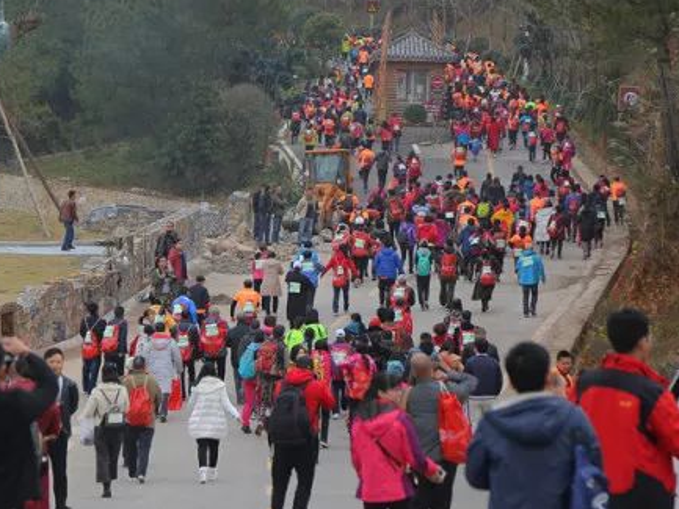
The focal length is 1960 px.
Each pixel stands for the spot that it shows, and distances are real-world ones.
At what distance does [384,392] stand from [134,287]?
1139 inches

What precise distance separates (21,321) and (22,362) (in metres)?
22.4

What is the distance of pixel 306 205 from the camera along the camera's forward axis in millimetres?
48862

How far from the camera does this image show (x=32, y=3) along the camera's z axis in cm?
7464

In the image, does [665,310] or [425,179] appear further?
[425,179]

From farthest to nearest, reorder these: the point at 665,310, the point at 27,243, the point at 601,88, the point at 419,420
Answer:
the point at 601,88
the point at 27,243
the point at 665,310
the point at 419,420

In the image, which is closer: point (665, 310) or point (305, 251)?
point (665, 310)

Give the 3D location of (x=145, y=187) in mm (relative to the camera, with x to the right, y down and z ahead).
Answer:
(-6839, -2371, 68742)

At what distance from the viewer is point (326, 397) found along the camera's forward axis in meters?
16.7

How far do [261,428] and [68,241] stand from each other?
22.8 metres

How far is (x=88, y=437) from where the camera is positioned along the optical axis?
746 inches

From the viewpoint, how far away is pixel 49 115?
75394mm

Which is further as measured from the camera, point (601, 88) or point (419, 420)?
point (601, 88)

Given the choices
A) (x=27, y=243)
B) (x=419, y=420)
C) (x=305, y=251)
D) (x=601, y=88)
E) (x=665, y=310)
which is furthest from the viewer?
(x=601, y=88)

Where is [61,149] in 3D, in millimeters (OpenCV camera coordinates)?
(-11054, -4184, 77725)

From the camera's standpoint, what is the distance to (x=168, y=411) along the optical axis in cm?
2580

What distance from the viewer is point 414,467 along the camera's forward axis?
12.2 m

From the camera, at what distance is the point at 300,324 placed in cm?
2323

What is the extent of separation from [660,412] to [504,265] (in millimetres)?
33661

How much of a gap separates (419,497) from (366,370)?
19.9 ft

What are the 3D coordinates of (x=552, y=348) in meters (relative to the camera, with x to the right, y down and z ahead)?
(3.01, 1.33, 27.82)

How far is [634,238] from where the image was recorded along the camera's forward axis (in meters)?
32.4

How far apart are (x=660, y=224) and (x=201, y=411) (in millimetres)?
10254
